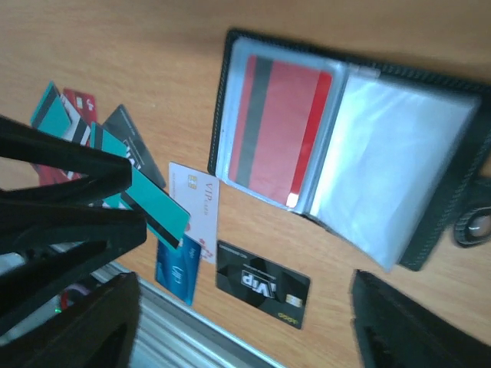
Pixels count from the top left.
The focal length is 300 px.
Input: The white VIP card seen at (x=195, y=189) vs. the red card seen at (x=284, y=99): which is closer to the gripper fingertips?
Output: red card
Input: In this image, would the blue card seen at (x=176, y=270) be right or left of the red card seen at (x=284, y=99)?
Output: left
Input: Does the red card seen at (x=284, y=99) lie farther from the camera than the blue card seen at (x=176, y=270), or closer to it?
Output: closer
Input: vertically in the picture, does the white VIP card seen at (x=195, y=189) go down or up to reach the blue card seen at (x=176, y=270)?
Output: down
